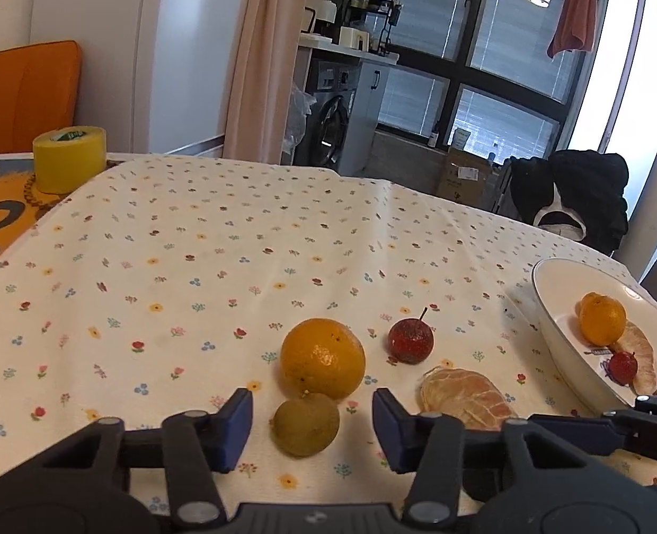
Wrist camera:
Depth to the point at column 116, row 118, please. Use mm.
776 millimeters.
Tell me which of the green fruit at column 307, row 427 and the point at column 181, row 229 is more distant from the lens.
The point at column 181, row 229.
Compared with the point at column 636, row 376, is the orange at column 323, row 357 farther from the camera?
No.
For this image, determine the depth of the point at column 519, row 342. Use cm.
25.5 centimeters.
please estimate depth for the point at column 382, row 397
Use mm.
130 millimeters.
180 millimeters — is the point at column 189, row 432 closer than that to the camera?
Yes.
